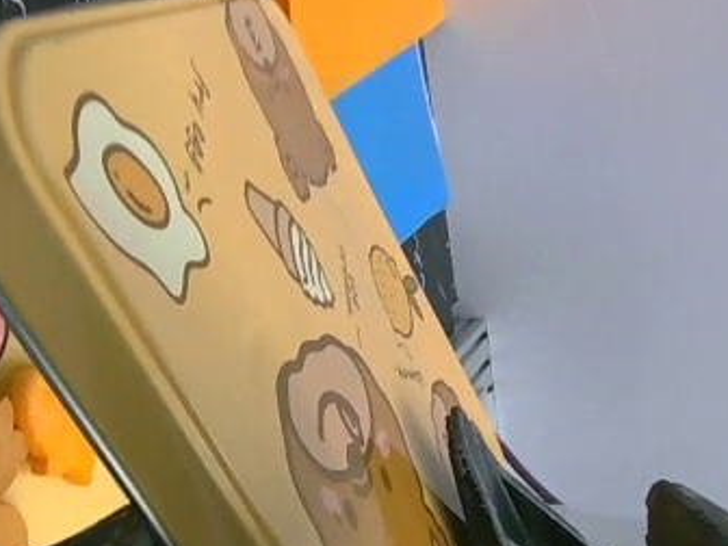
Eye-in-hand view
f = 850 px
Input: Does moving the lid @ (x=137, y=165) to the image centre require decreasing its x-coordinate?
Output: no
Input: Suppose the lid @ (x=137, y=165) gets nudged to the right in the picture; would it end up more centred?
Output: yes
